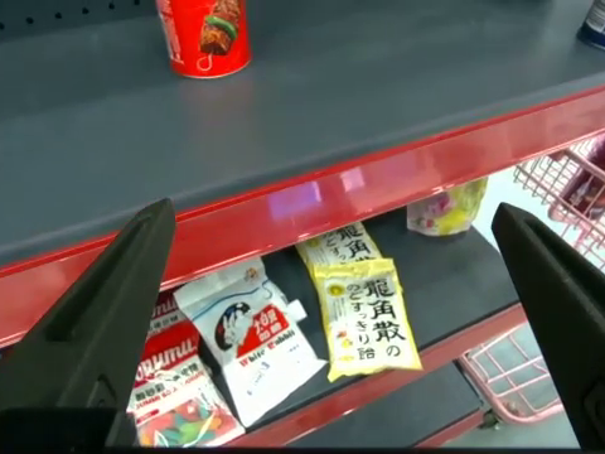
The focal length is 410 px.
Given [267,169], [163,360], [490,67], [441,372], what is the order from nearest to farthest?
[267,169]
[490,67]
[163,360]
[441,372]

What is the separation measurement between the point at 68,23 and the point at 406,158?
1.176 feet

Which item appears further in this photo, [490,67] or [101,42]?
[101,42]

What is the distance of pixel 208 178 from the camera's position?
0.241 metres

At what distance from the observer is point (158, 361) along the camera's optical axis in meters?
0.543

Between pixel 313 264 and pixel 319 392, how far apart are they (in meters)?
0.207

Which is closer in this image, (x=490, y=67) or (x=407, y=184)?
(x=407, y=184)

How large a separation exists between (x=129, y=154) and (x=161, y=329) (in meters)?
0.388

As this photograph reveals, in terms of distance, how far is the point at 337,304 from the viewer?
627 mm

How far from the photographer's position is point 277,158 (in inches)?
9.88

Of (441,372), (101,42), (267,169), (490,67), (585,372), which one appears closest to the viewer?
(585,372)

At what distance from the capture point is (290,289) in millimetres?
670

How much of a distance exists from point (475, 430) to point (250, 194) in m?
1.020

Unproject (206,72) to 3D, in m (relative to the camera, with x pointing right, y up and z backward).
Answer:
(-0.075, 0.121, -0.326)

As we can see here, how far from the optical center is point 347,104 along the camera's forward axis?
0.292 metres

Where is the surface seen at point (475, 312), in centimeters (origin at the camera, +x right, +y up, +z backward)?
(27.6, -13.6, -64.4)

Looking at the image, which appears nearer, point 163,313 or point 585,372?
point 585,372

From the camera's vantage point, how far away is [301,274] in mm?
689

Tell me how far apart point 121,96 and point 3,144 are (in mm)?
86

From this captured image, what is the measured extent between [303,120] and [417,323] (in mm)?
452

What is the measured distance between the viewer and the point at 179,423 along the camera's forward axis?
0.518 m

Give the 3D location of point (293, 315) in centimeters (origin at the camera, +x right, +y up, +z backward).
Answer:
(-1.2, -13.3, -60.9)

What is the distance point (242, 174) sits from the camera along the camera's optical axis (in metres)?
0.242
